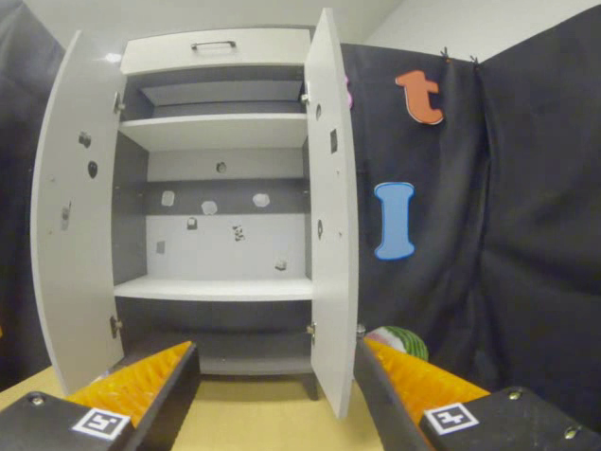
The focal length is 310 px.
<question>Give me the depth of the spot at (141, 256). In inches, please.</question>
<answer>Close to 30.9 inches.</answer>
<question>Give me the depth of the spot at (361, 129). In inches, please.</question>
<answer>Close to 40.6 inches.</answer>
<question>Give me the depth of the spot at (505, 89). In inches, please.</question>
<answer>Close to 36.6 inches.</answer>
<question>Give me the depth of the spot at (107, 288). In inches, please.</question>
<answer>Close to 21.6 inches.</answer>
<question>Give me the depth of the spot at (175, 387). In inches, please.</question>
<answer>Close to 4.0 inches.</answer>
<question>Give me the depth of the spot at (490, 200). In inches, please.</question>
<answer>Close to 41.2 inches.</answer>
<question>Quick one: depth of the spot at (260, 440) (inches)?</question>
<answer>Estimated at 19.7 inches.</answer>
